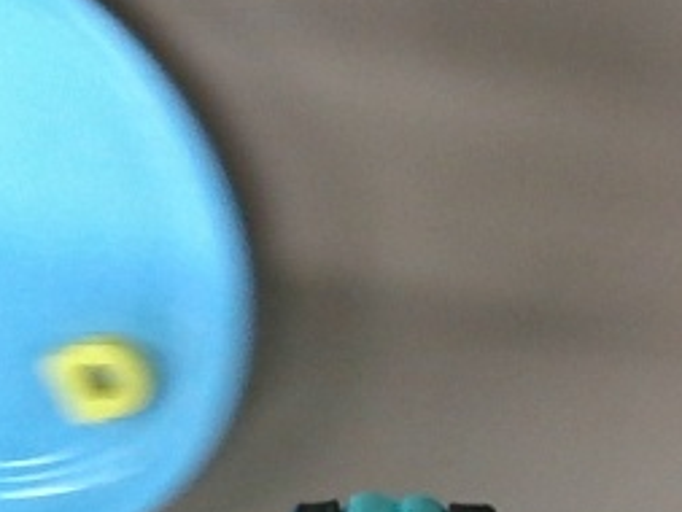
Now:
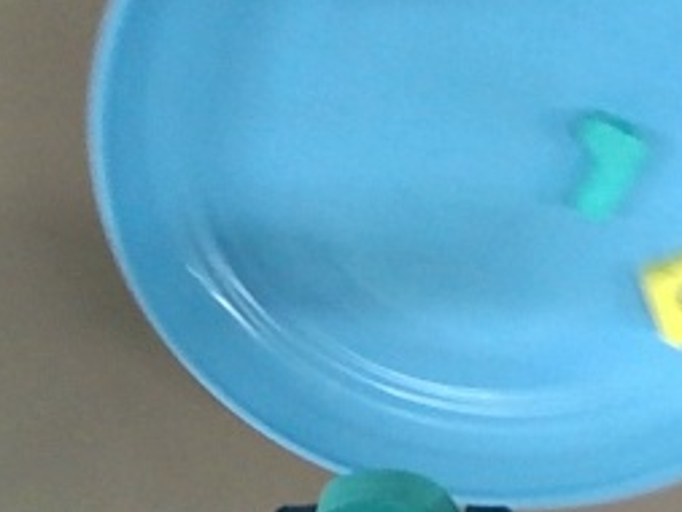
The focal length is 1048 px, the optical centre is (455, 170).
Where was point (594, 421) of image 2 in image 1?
[29, 492]
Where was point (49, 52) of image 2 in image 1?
out of view
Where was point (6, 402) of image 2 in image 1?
out of view
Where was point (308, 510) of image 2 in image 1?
on the gripper
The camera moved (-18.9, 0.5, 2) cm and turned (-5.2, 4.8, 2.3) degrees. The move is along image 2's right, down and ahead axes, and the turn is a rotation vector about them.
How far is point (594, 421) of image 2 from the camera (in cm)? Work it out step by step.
In image 1: (29, 492)
Lens distortion: small
Without the rotation = (29, 492) rotated by (5.2, -4.8, -2.3) degrees = (-53, 419)
Disparity in x = -53 - 594 = -647 px
Pixels from centre = -53 - 455 = -508 px
Depth = (focal length × move right - pixels from centre × move ahead) / disparity = (1048 × (-18.9) - (-508) × 2) / (-647) = (-19807.2 - (-1016)) / (-647) = -18791.2 / (-647) = 29.0 cm
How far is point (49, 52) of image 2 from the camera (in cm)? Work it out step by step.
In image 1: out of view, so can't triangulate
Estimated depth ≈ 25.6 cm
